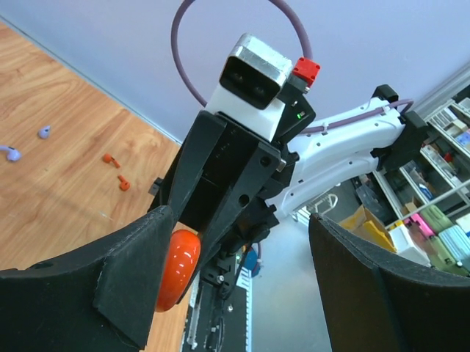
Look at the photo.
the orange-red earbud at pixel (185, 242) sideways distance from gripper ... Left: 31 millimeters.
